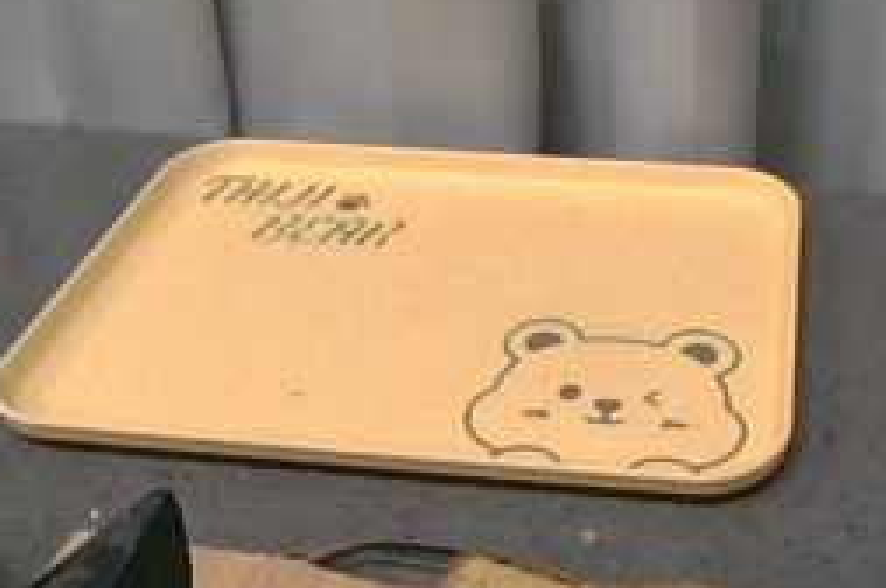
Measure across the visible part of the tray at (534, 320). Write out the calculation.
Real span ~ 31.1 cm
Edges: (56, 291), (793, 335)
Span in pixels = sqrt((793 - 56)**2 + (335 - 291)**2) = 738 px
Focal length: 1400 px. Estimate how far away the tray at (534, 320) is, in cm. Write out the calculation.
Depth = focal length * real span / span in pixels = 1400 * 31.1 / 738 = 59.0 cm
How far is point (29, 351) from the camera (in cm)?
55.7
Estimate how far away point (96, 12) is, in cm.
69.2
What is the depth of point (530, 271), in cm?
62.4
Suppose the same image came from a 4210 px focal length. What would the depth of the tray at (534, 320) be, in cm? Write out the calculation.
Depth = focal length * real span / span in pixels = 4210 * 31.1 / 738 = 177.4 cm
